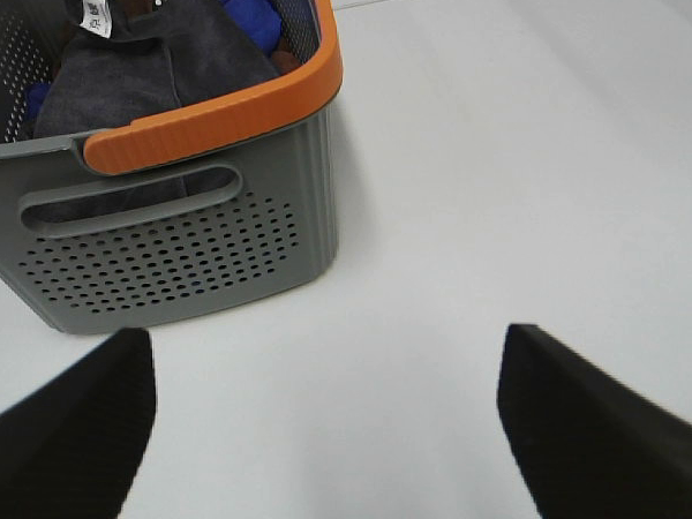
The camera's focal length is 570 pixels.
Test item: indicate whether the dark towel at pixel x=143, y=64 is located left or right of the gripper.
left

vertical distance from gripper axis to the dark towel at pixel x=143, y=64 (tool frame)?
up by 20 millimetres

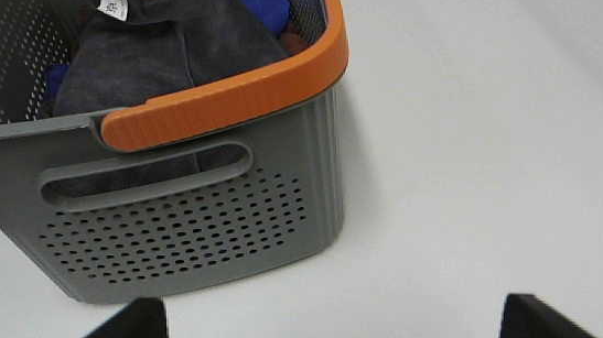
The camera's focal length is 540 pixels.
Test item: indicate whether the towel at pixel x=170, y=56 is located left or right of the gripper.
left

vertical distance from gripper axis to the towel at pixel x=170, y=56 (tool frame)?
up by 12 millimetres

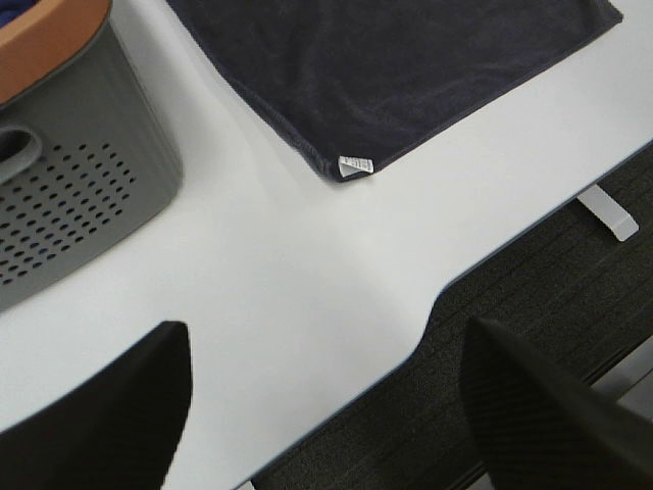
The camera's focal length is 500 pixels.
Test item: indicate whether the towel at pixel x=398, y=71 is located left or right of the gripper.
right

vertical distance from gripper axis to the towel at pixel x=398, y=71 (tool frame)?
up by 39 millimetres

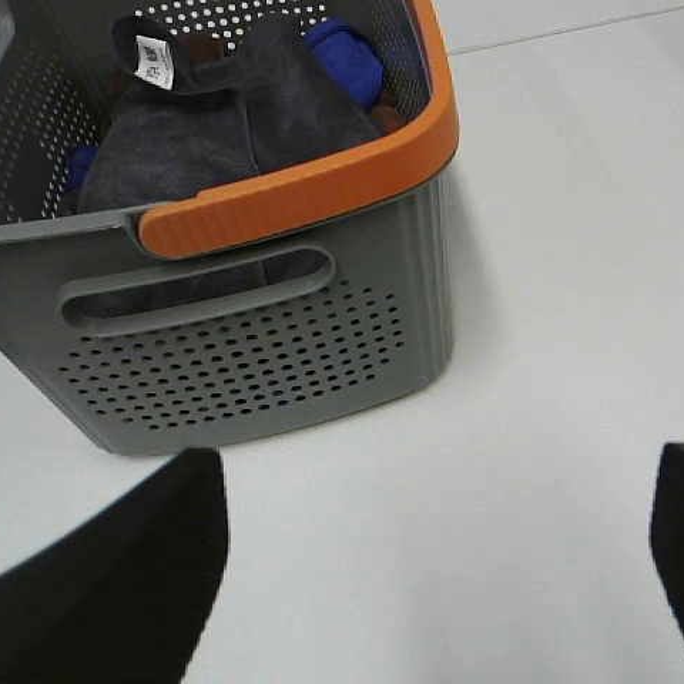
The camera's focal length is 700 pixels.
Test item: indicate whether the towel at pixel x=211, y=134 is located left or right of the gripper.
left

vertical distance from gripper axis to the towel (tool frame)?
up by 13 millimetres

